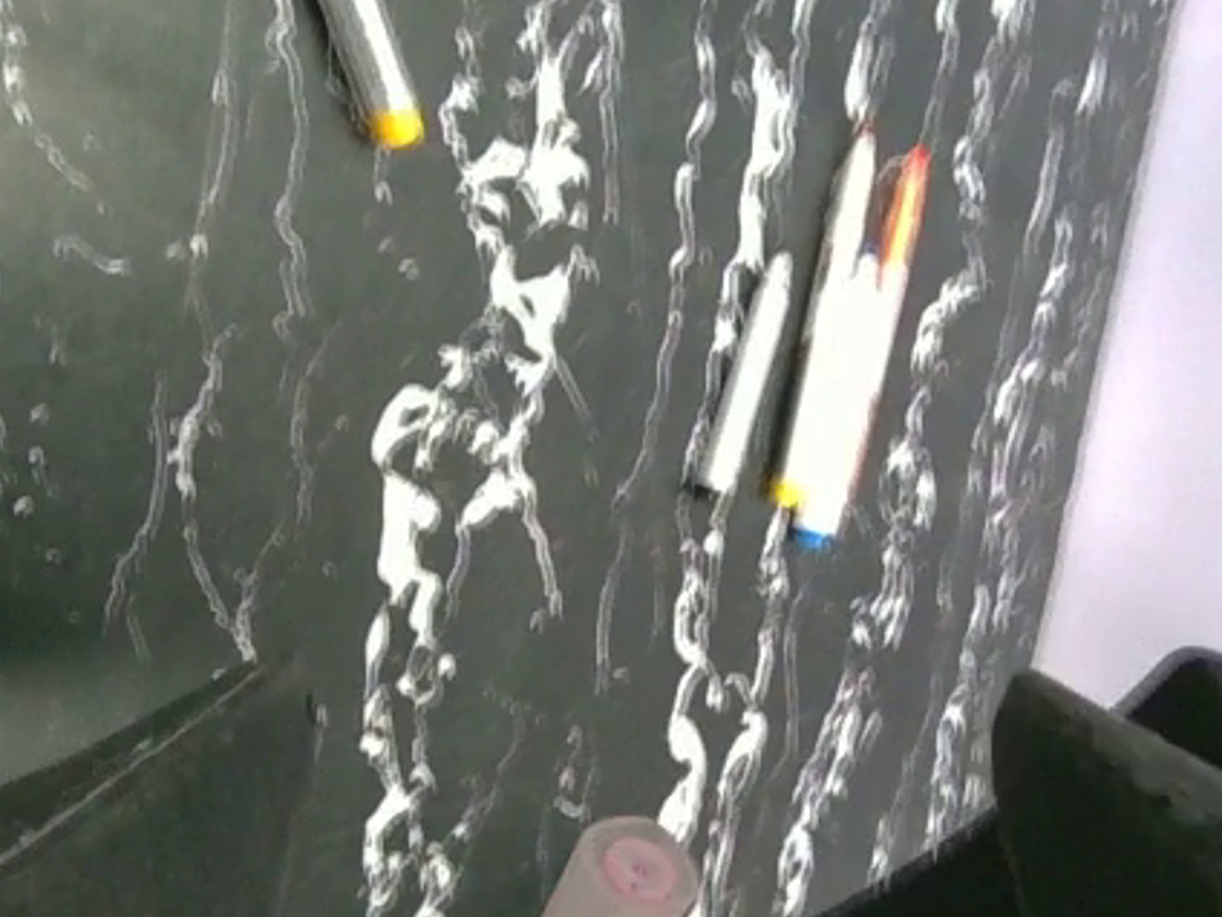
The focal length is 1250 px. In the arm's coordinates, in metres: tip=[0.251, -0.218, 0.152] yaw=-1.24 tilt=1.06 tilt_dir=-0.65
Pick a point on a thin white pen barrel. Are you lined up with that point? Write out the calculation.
Thin white pen barrel: pixel (770, 307)
Spot straight below the gripper: (20, 494)
Error right in the picture ≈ 0.246 m
Error up in the picture ≈ -0.002 m
Picture right, in the arm's axes = (cos(yaw), sin(yaw)) = (cos(-1.24), sin(-1.24)) = (0.325, -0.946)
Picture up, in the arm's axes = (-sin(yaw), cos(yaw)) = (0.946, 0.325)
Move = error right * picture right + error up * picture up = 0.246 * (0.325, -0.946) + (-0.002) * (0.946, 0.325) = (0.078, -0.233) m
Goal = tip + move = (0.251, -0.218) + (0.078, -0.233) = (0.329, -0.451) m
Distance to move = sqrt(0.078^2 + (-0.233)^2) = 0.246 m
Lined up (within 0.02 m)? 0.246 >= 0.02, so no
